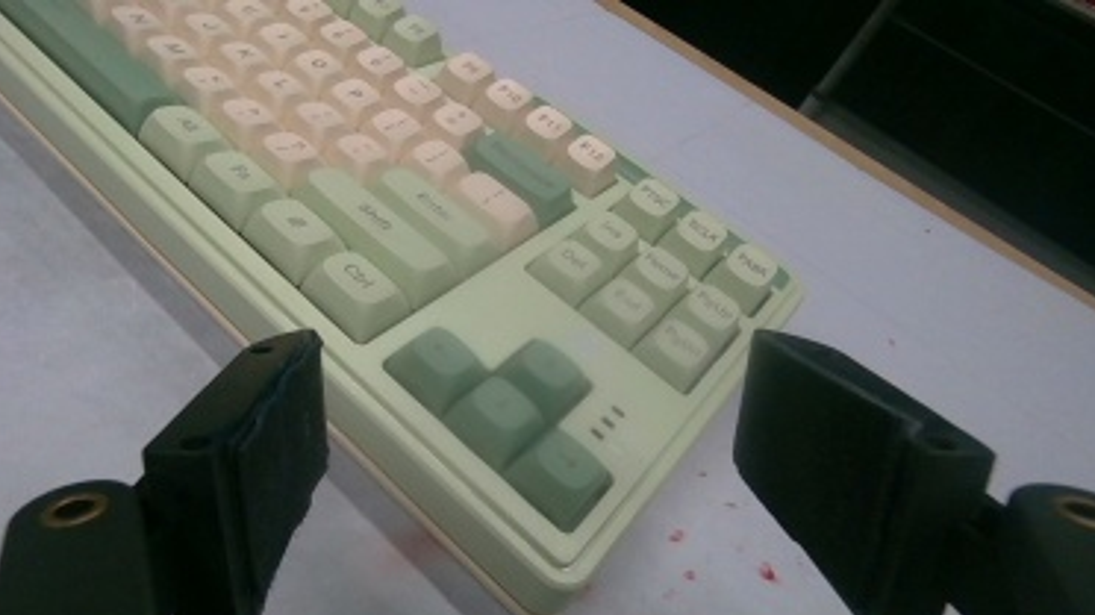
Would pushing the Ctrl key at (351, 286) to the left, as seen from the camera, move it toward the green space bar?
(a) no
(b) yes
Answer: b
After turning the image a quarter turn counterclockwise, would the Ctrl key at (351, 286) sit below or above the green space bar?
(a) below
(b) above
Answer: b
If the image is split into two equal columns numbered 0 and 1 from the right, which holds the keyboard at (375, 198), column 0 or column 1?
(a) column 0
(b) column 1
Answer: b
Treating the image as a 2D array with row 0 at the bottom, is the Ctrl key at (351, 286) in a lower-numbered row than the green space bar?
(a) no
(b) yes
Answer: b
